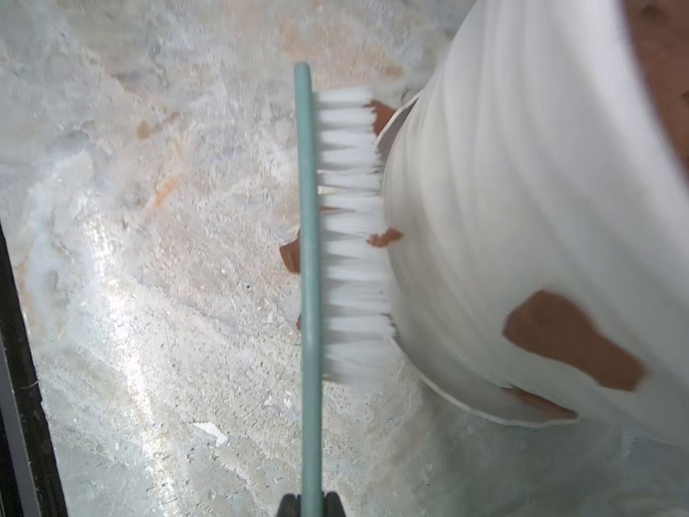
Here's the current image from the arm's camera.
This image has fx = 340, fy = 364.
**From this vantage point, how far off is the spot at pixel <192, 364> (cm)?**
About 19.8 cm.

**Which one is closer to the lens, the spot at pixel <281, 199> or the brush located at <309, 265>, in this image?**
The brush located at <309, 265>.

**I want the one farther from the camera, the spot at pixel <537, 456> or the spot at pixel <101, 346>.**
The spot at pixel <537, 456>.

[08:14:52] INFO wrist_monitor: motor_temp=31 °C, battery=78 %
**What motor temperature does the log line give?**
31 °C

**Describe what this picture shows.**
A green-handled brush with white bristles is held over a pale, marbled surface, next to a white rounded object with brown patches.

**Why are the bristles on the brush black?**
They aren't black; they're white.

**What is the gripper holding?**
A brush by its green handle.

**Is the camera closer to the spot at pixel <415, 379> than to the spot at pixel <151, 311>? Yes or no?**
No.

